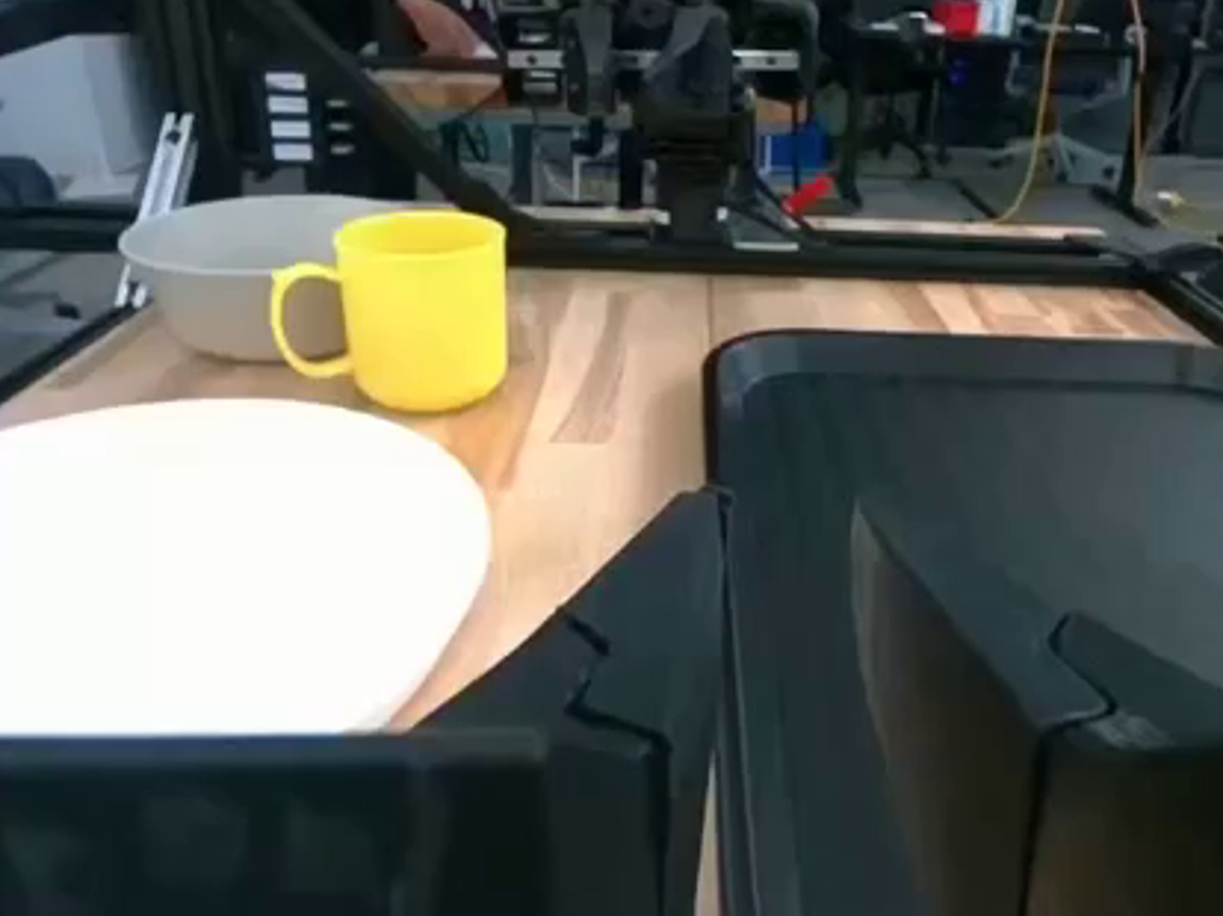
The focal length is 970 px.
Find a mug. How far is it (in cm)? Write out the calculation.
Location: (420, 326)
Endpoints: (270, 311), (506, 311)
Span in pixels = 506 − 270 = 236 px
Physical span ≈ 12.3 cm
Distance from the camera = focal length × physical span ÷ span in pixels = 970 × 12.3 ÷ 236 = 50.6 cm
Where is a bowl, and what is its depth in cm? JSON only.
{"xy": [205, 279], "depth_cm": 49.8}
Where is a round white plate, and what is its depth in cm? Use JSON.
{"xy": [172, 565], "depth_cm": 37.3}
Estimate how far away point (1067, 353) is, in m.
0.585
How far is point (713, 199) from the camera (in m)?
0.732
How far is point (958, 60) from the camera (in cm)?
379.5
